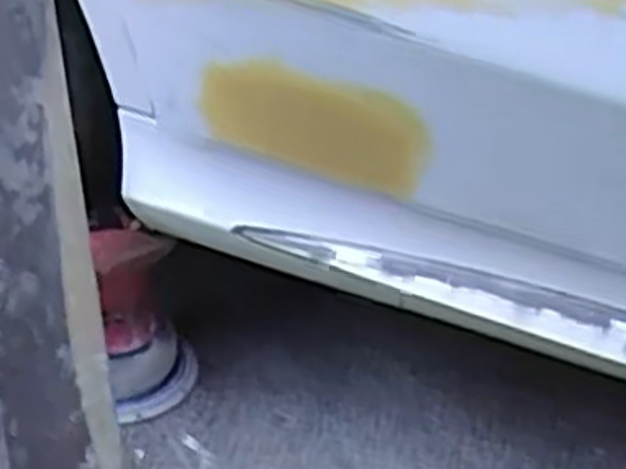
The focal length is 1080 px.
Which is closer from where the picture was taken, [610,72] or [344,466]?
[610,72]

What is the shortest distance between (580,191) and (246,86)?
24.1 centimetres

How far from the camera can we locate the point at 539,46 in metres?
0.665

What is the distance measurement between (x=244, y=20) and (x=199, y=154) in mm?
143

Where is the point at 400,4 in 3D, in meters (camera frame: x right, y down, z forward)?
(0.057, -0.149, 0.694)

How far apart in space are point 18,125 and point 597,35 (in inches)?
17.63

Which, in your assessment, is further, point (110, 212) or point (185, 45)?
point (110, 212)

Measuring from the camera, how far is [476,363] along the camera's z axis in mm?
1028

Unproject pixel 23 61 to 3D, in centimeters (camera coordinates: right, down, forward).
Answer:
(-22.6, -13.5, 83.3)

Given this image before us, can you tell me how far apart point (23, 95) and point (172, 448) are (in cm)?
36.3

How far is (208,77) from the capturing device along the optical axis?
2.544 ft

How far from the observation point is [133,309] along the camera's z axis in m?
0.968

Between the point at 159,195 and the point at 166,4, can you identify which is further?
the point at 159,195

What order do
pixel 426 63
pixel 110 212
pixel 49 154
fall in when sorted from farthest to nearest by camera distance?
pixel 110 212 → pixel 49 154 → pixel 426 63

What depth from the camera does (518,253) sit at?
2.482 feet

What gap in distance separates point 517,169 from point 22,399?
451 mm

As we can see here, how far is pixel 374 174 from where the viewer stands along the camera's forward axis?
0.765 metres

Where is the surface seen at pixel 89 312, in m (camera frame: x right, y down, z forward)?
(-0.184, 0.064, 0.882)

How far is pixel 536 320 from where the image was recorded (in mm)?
774

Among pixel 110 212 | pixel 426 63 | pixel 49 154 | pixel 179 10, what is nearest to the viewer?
pixel 426 63

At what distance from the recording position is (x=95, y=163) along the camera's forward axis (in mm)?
923

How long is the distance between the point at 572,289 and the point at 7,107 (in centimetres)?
45.1

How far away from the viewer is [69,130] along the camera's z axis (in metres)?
0.848
